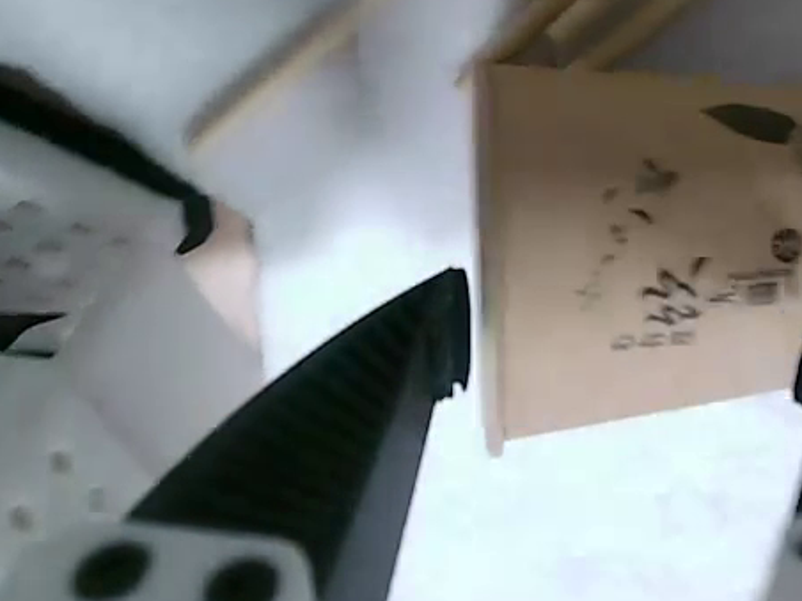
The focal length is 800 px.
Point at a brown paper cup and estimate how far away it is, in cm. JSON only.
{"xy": [671, 226], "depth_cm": 12.8}
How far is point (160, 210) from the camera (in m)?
0.180
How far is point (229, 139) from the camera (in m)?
0.181
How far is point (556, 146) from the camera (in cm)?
12.6
